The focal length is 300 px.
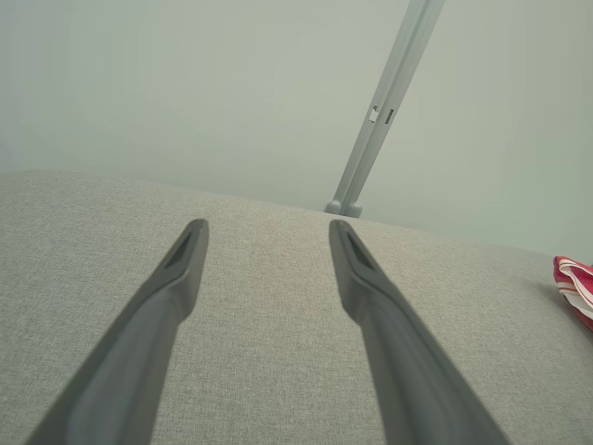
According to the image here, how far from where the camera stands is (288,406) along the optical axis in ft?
0.735

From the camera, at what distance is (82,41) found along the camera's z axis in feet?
1.650

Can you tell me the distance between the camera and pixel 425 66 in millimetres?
669

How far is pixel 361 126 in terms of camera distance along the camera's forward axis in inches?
28.06

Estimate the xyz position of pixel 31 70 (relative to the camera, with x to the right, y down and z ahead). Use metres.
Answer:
(-0.513, -0.296, 0.507)

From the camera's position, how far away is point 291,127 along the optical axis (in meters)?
0.681

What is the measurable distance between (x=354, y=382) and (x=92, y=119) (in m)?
0.673

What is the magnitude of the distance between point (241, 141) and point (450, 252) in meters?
0.462

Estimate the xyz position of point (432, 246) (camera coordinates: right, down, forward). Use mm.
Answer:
(206, 36, 489)

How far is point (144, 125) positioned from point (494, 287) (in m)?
0.684

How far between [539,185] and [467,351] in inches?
31.51

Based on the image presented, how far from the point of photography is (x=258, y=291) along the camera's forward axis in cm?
30.0

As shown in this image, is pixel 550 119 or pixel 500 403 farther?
pixel 550 119

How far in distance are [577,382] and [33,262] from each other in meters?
0.554

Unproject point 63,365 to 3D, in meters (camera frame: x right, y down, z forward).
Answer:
(-0.162, 0.101, 0.192)

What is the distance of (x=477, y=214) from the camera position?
0.922 m

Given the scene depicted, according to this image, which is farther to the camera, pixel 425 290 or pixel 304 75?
pixel 304 75

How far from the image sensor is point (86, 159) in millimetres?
623

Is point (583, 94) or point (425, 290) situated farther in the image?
point (583, 94)

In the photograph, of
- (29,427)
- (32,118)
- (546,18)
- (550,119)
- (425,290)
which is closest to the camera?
(29,427)

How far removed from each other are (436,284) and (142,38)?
25.22 inches

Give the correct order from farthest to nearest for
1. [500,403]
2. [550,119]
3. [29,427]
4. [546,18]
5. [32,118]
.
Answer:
[550,119]
[546,18]
[32,118]
[500,403]
[29,427]

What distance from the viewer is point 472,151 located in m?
0.798
